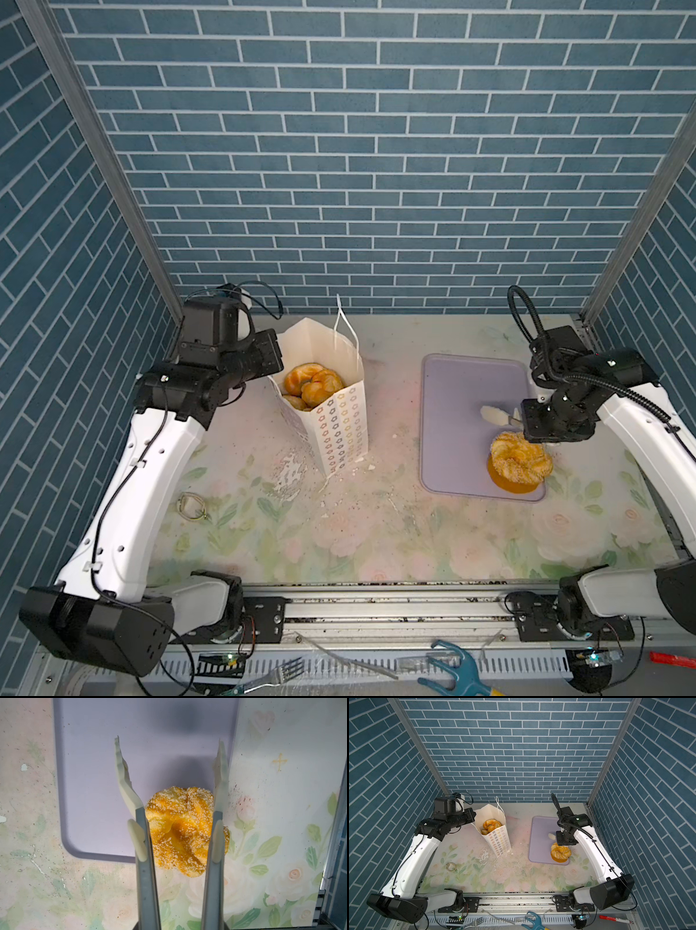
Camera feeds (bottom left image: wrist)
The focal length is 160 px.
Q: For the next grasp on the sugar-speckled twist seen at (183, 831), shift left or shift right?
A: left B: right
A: B
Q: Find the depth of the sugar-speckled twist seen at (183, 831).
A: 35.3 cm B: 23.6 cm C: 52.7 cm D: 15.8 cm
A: B
